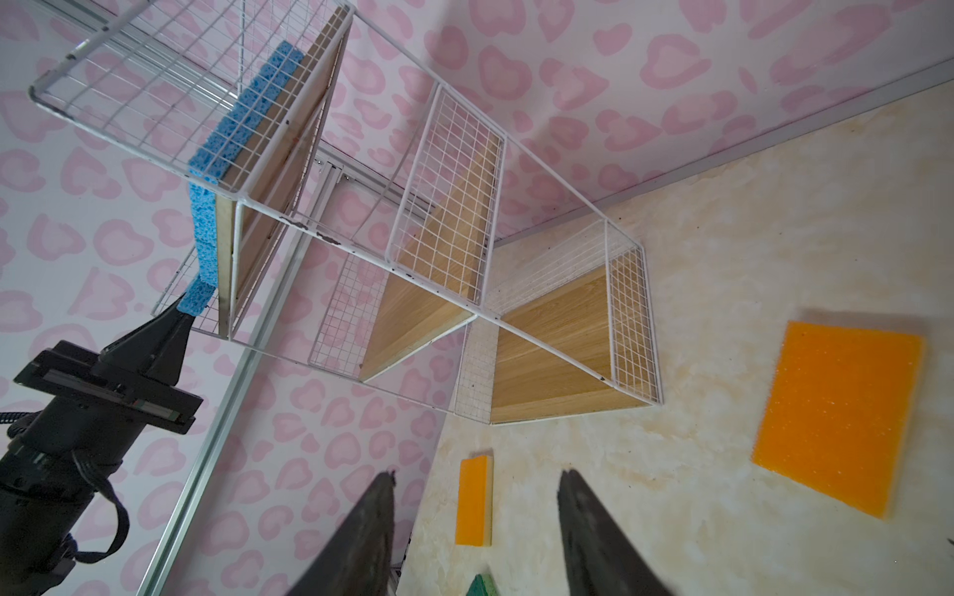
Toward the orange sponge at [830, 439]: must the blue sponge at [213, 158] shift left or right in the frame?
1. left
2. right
2.
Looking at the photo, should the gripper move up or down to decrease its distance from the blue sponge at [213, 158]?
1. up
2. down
1.
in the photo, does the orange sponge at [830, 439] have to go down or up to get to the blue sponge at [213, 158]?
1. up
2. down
1.
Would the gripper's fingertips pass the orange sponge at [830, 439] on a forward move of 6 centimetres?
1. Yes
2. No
2.
